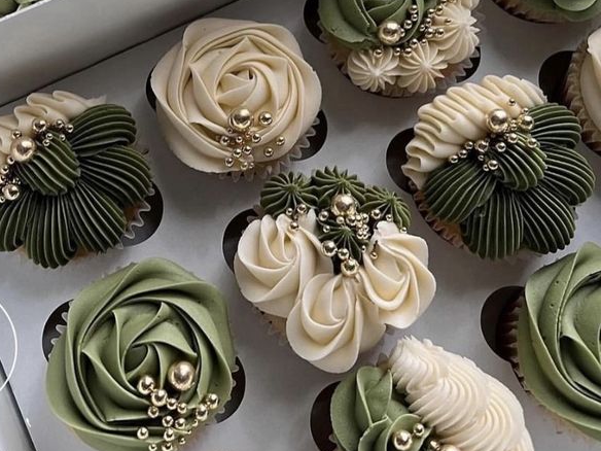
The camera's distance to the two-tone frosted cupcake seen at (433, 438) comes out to 50.1 centimeters.
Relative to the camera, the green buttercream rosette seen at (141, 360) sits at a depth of 50.9 centimeters.
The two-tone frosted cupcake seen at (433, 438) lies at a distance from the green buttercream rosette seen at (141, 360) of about 10.8 centimeters.
